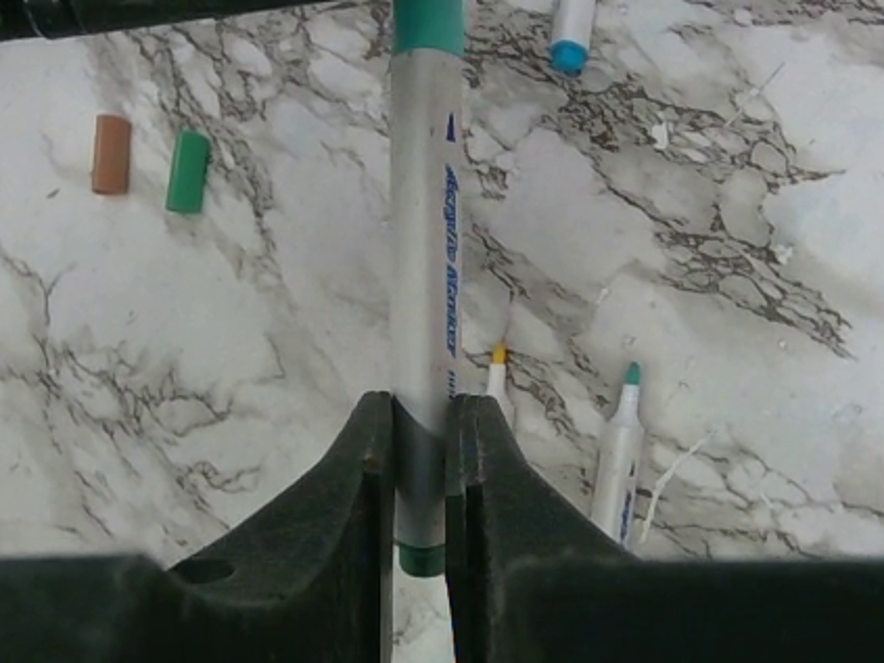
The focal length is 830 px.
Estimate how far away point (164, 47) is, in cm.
32.6
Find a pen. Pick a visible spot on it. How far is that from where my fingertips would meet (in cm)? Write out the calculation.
Where the fingertips would meet: at (429, 408), depth: about 14.9 cm
Pen: at (429, 15), depth: about 13.9 cm
Ahead = object depth - fingertip depth = 13.9 - 14.9 = -1.0 cm
Right of the fingertips: about 0.0 cm
Down from the fingertips: about -6.8 cm
Total distance = sqrt(ahead^2 + right^2 + down^2) = sqrt((-1.0)^2 + 0.0^2 + (-6.8)^2) = 6.9 cm
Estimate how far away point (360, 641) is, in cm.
8.2
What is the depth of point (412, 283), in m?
0.140
